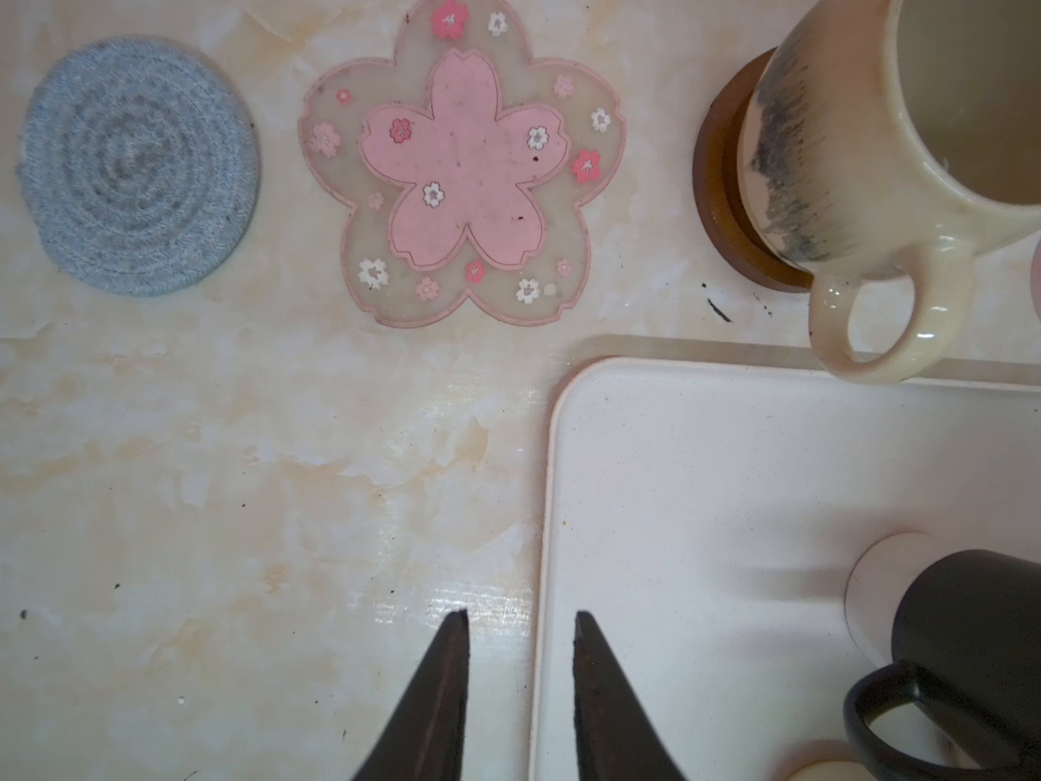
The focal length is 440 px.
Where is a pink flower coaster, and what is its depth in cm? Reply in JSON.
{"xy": [466, 142], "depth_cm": 21.1}
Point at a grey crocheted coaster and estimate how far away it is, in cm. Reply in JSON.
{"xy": [140, 161], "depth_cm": 20.0}
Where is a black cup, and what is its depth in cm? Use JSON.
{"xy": [1021, 641], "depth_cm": 15.1}
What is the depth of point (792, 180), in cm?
15.2
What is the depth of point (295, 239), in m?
0.210
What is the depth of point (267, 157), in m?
0.209
